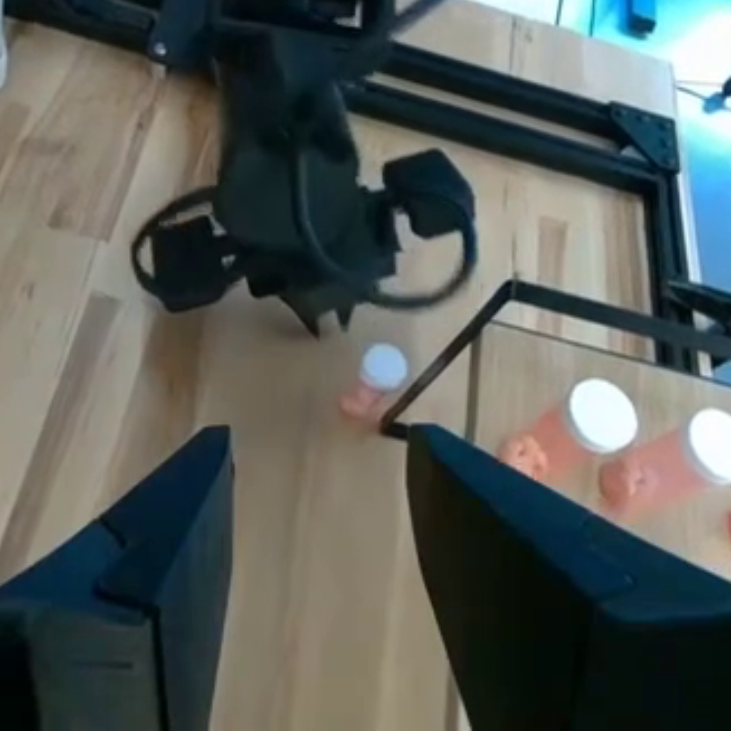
Before I do anything, I need to know how wide the round white cap located at (602, 421) is. [centimetres] No need to be exact.
Answer:
3
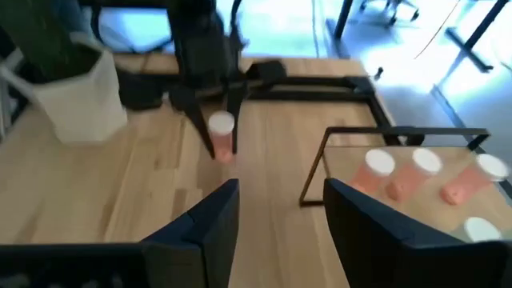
Before I do anything, I need to know how wide the pink bottle located at (424, 167) is. [centimetres] No need to be exact.
Answer:
2
